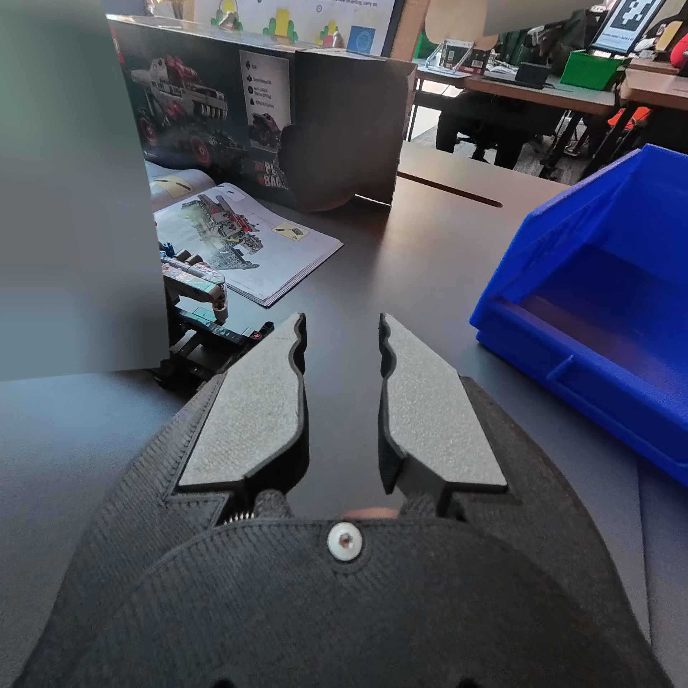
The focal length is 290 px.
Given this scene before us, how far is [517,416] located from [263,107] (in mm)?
364

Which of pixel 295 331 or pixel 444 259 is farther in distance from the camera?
pixel 444 259

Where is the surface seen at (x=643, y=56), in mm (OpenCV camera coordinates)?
(2980, -2865, 2876)

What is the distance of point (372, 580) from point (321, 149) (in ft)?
1.186

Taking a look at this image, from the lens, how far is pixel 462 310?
0.267 m

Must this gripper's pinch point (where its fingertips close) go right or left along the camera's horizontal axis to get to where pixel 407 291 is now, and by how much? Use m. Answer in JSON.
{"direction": "right", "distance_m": 0.062}

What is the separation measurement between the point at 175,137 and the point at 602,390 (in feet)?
1.651

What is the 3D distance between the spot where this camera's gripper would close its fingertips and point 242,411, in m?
0.084

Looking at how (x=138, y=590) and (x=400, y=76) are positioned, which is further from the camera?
(x=400, y=76)

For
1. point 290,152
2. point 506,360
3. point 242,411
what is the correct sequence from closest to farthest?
point 242,411 < point 506,360 < point 290,152

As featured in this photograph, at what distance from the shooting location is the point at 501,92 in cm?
121.5

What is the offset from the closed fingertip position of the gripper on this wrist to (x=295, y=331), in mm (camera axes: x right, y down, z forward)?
(-19, 9, -35)

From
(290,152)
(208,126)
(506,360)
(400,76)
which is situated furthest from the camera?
(208,126)

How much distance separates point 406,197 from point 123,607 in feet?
1.511

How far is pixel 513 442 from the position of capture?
73 millimetres

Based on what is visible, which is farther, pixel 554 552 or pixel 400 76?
pixel 400 76

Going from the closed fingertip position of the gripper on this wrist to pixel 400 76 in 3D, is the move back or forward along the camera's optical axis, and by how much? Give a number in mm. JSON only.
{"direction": "forward", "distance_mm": 120}

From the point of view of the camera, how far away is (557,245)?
25.1cm

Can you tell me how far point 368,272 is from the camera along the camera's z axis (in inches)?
11.46

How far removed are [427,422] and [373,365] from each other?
141 millimetres

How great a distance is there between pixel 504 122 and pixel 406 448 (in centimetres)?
177.4

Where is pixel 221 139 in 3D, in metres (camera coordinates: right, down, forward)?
(-0.143, -0.239, 0.336)

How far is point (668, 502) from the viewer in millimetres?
171

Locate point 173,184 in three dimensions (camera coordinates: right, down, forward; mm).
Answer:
(-200, -187, 339)

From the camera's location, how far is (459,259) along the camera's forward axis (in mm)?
320

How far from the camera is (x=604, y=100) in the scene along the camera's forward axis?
1.149 metres

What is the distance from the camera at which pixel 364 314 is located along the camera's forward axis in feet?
0.832
